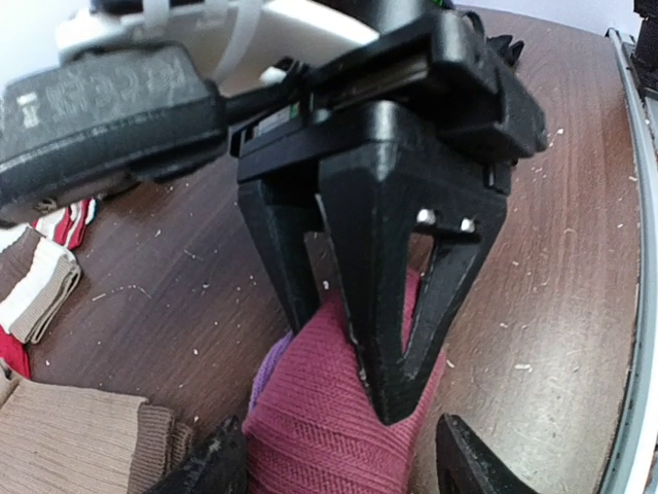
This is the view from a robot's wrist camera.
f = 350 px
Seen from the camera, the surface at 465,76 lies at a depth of 6.1 cm.
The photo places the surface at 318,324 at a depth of 10.2 cm.
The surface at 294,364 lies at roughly 9.6 cm from the camera.
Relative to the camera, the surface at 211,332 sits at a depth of 16.4 cm.
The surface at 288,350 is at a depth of 10.2 cm.
